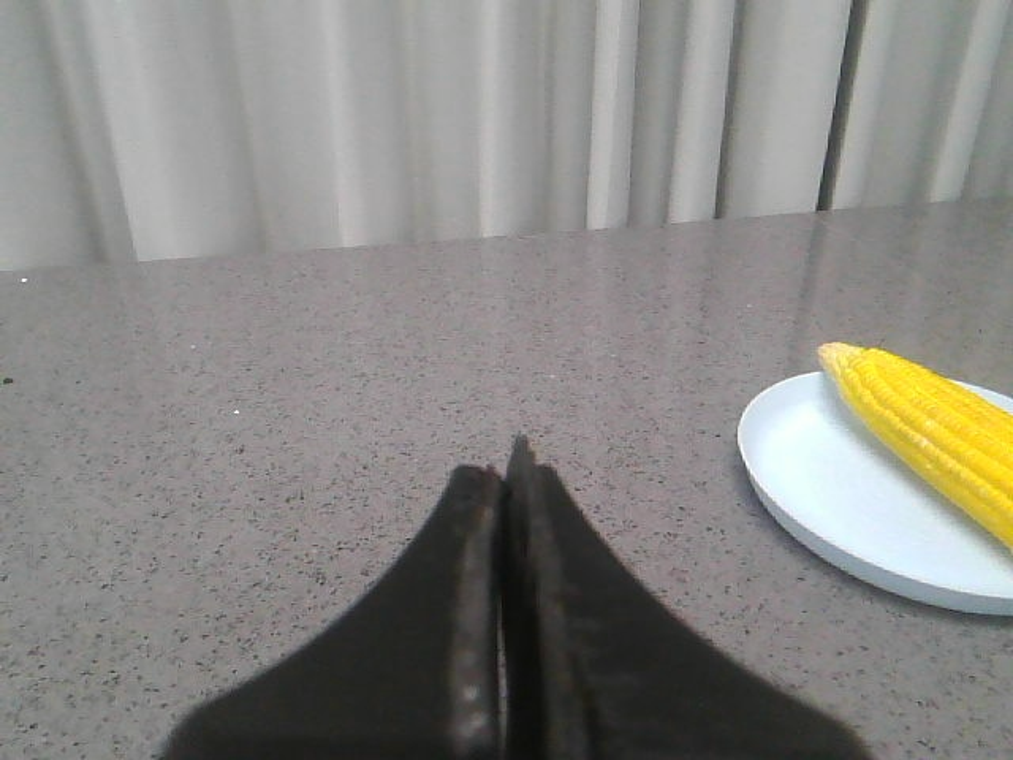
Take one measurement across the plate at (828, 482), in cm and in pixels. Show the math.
Actual size ~ 15.2 cm
Edges: (752, 401), (973, 612)
Size in the image = sqrt((973 - 752)**2 + (612 - 401)**2) = 306 px
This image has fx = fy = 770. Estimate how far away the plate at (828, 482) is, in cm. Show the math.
Depth = focal length * actual size / size in the image = 770 * 15.2 / 306 = 38.2 cm
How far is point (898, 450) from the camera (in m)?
0.402
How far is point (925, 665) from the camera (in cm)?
30.7
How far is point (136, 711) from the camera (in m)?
0.293
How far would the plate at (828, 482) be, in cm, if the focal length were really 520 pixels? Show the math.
Depth = focal length * actual size / size in the image = 520 * 15.2 / 306 = 25.8 cm
